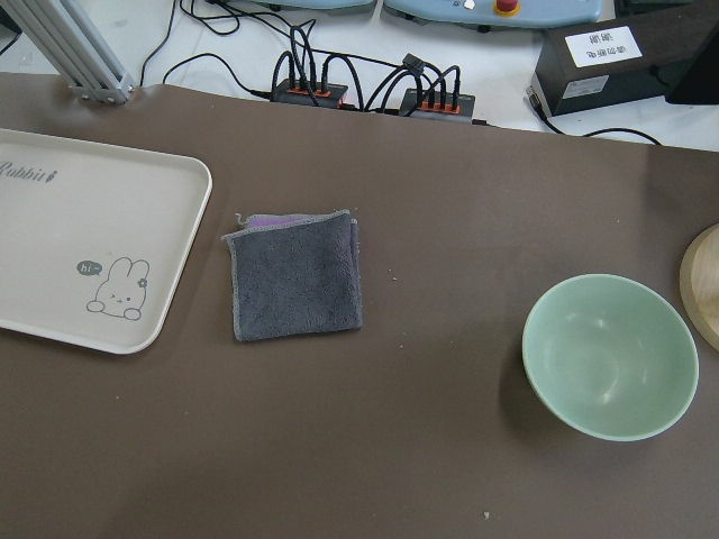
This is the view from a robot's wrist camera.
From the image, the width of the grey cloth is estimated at five inches.
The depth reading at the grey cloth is twenty inches.
